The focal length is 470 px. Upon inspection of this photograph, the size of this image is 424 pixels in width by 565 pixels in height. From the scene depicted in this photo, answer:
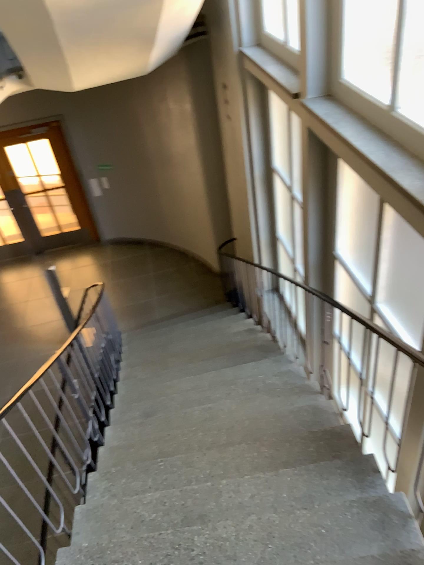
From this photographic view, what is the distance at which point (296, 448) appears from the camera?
277 cm

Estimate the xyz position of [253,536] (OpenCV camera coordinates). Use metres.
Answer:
(0.19, 1.16, 2.10)

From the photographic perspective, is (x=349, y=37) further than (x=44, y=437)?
Yes

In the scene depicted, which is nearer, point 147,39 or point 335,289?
point 335,289

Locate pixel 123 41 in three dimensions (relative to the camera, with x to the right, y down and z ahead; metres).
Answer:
(-0.69, -1.86, 3.74)

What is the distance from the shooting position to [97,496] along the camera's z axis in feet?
8.61

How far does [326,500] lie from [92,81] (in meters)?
4.11

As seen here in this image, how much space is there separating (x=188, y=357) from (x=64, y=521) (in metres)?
2.53

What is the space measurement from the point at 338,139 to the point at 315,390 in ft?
6.20

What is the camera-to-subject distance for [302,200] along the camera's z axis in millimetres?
3443

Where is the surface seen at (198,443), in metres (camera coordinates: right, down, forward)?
(-0.08, 1.07, 3.01)

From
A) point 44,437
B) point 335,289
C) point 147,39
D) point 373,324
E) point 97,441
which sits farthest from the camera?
point 147,39

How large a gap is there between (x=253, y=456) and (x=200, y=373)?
64.0 inches

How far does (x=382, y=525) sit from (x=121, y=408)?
7.63 feet

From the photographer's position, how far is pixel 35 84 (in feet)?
14.6

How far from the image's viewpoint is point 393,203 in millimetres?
2055

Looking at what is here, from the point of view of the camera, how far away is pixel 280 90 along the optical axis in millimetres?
3318

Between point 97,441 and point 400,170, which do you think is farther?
point 97,441

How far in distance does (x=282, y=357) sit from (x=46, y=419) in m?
2.42

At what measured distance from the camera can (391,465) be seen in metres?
2.64

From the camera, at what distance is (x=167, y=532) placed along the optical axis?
219 cm

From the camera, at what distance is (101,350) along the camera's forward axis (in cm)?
430

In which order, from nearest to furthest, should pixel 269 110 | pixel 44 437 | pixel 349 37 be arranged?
pixel 44 437 < pixel 349 37 < pixel 269 110
